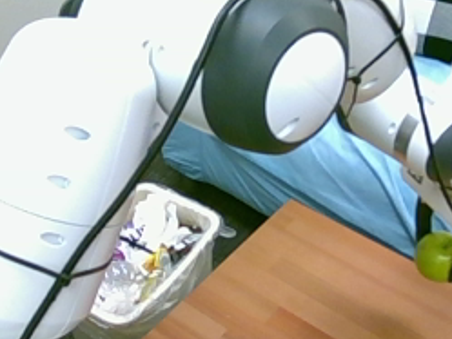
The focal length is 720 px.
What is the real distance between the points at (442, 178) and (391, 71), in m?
0.244
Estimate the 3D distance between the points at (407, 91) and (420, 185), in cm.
23.0
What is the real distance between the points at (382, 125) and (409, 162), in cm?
5.1
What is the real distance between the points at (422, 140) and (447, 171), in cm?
4.4
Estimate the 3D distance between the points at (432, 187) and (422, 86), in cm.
20.8
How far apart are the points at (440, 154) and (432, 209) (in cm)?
24.9
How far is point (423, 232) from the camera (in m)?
1.040
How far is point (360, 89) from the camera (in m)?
0.596
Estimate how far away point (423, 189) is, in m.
0.993
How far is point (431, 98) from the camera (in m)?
0.781
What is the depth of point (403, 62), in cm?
58.8
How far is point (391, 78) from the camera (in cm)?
59.4
